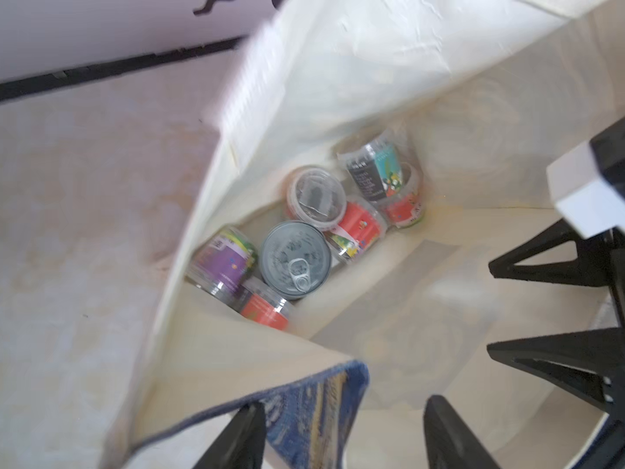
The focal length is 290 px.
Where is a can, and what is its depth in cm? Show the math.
Location: (295, 260)
Opposite edges: (273, 288), (318, 229)
Apparent size = sqrt((318 - 273)**2 + (288 - 229)**2) = 74 px
Real size ~ 7.3 cm
Distance from the camera = focal length * real size / apparent size = 290 * 7.3 / 74 = 28.6 cm
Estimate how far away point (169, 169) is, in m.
0.37
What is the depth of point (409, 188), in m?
0.36
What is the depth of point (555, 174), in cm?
14.6
